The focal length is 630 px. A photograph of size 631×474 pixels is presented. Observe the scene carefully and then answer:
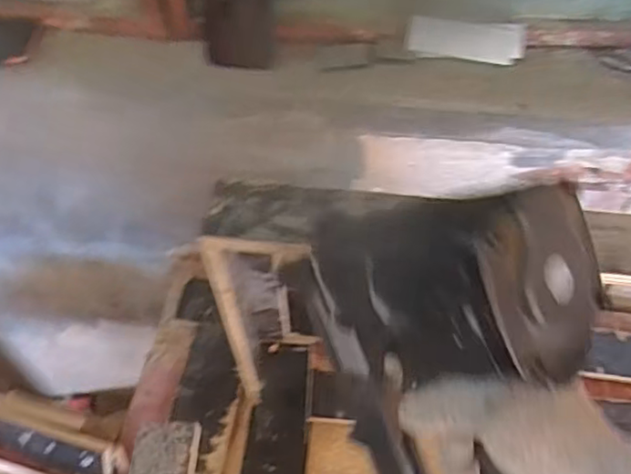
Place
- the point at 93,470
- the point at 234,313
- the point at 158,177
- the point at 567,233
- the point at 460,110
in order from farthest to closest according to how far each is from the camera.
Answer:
the point at 158,177 > the point at 93,470 > the point at 460,110 > the point at 234,313 > the point at 567,233

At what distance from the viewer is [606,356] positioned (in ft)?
2.728

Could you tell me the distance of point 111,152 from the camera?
0.816 meters

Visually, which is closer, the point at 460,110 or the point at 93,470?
the point at 460,110

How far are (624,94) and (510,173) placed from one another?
0.148 metres

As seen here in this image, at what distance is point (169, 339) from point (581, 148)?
593 mm

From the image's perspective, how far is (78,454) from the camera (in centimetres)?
76.2

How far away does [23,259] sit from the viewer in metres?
1.029

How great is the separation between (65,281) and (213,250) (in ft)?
2.154

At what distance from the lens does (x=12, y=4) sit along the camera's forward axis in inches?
30.75

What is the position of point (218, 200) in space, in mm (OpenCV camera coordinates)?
(-78, -29, 511)

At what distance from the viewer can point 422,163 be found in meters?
0.743

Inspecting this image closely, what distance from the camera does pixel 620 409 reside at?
765mm

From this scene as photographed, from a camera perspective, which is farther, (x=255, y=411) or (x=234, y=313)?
(x=255, y=411)

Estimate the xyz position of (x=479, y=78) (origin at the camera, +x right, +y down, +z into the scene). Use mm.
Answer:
(186, -180, 707)

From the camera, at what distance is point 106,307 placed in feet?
3.685

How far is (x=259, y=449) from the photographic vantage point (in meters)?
0.777

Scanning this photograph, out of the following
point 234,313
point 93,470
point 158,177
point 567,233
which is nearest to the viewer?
point 567,233

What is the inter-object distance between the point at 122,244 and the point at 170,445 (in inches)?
22.12

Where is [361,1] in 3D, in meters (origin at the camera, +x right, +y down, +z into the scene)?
(0.052, -0.264, 0.708)

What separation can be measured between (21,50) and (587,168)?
0.664m

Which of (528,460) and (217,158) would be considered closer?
(528,460)

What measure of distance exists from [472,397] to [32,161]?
71.9 cm
